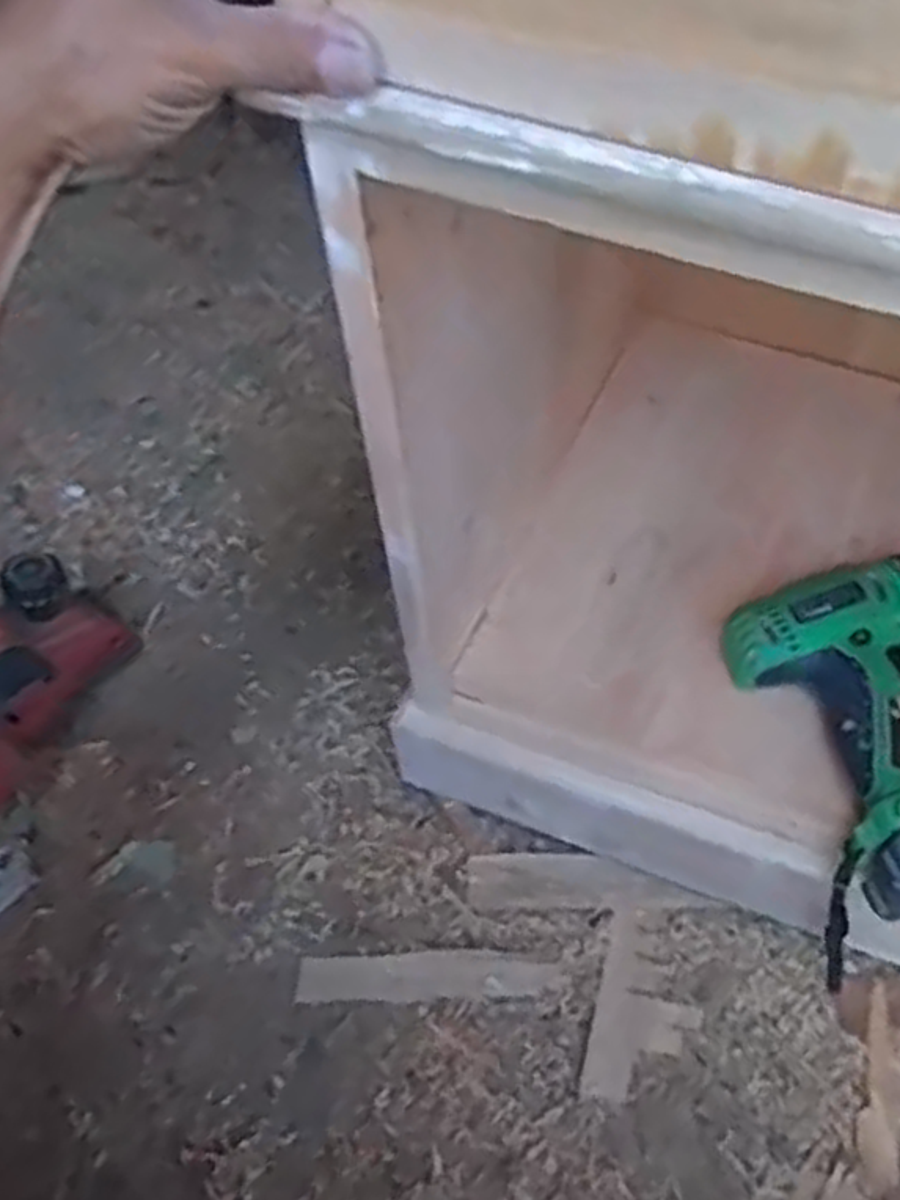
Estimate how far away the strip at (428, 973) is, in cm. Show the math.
Edges: (295, 984), (561, 970)
True size: about 17.5 cm
Size in pixels = sqrt((561 - 295)^2 + (984 - 970)^2) = 266 px
Focal length: about 1100 px
Distance from the camera = focal length * true size / size in pixels = 1100 * 17.5 / 266 = 72.4 cm
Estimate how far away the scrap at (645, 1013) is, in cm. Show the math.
Edges: (642, 913), (605, 1103)
True size: about 12.5 cm
Size in pixels = sqrt((642 - 605)^2 + (1103 - 913)^2) = 194 px
Distance from the camera = focal length * true size / size in pixels = 1100 * 12.5 / 194 = 70.9 cm
